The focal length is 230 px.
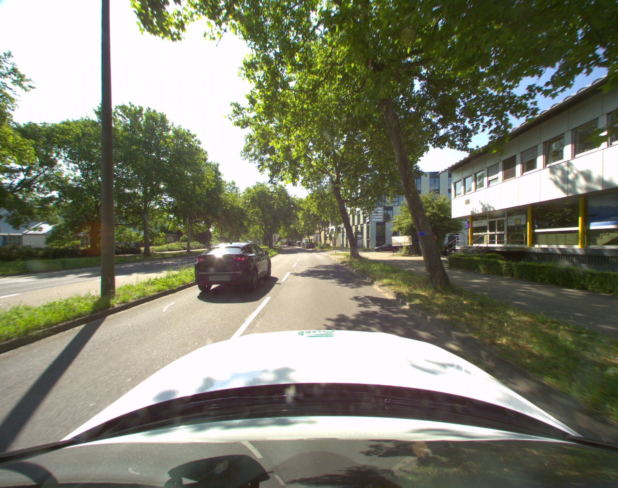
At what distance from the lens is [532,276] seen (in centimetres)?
913

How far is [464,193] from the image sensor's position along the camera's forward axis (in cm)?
2099

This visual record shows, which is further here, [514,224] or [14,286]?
[514,224]

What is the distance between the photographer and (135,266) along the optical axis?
19407 millimetres

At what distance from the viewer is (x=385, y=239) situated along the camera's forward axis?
5583cm

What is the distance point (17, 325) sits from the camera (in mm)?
4035

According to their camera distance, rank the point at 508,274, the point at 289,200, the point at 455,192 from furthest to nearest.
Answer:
the point at 289,200
the point at 455,192
the point at 508,274

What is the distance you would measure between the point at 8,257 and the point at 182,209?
15.6 meters

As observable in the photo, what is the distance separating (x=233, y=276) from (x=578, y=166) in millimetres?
17135

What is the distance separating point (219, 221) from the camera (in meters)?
53.5

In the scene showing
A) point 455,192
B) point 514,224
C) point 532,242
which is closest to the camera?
point 532,242

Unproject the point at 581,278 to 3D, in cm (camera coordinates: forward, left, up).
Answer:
(747, -867, -114)

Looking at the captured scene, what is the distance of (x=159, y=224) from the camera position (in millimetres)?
42554

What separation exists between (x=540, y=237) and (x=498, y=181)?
15.7ft

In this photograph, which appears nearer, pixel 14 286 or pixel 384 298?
pixel 384 298

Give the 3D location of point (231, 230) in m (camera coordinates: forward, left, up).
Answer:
(71.24, 25.22, 3.71)

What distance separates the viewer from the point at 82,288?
359 inches

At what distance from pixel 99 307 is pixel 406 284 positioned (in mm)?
8419

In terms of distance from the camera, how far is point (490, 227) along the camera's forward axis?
62.1 ft

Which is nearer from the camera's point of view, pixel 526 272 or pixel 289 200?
pixel 526 272

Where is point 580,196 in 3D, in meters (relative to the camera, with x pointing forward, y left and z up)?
(12.14, -14.04, 2.37)

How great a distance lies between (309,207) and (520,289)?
46.0 meters

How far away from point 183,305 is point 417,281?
24.7 feet
